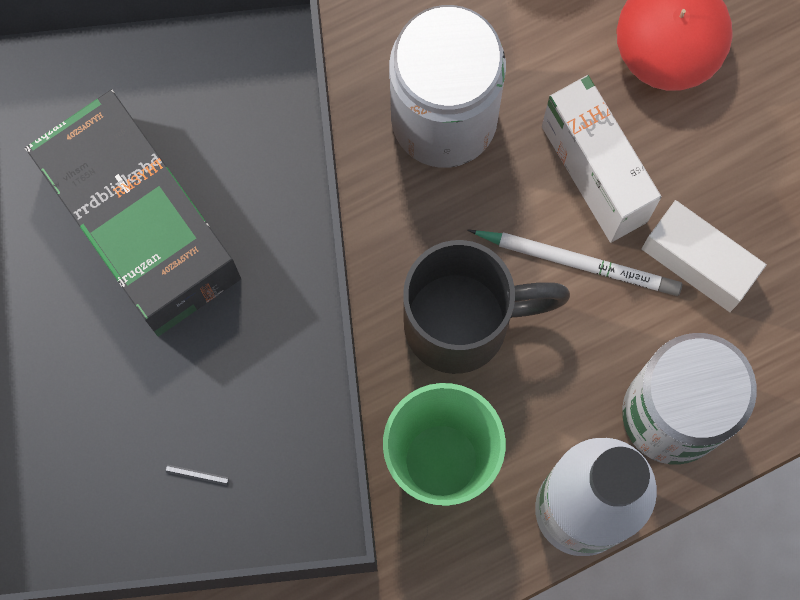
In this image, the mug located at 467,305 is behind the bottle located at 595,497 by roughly 0.7 ft.
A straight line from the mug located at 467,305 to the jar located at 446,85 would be 0.6 ft long.
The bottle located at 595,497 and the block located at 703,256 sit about 0.8 ft from each other.
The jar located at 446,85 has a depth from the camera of 3.8 ft.
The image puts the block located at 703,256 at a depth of 4.1 ft.
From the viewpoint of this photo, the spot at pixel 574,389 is 4.2 ft away.
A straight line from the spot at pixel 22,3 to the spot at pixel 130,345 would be 0.7 ft long.
